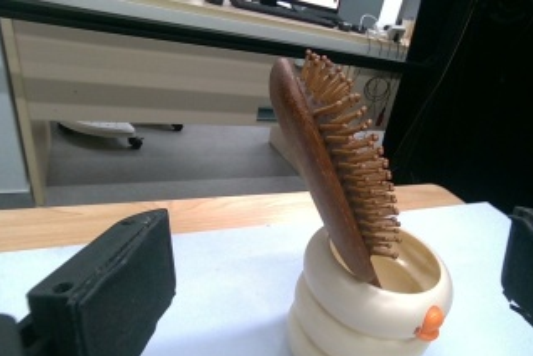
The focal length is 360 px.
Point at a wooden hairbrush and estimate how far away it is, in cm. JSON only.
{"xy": [319, 111], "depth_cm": 15.8}
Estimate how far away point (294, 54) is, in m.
1.088
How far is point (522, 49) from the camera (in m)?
1.302
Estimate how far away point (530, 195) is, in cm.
131.9
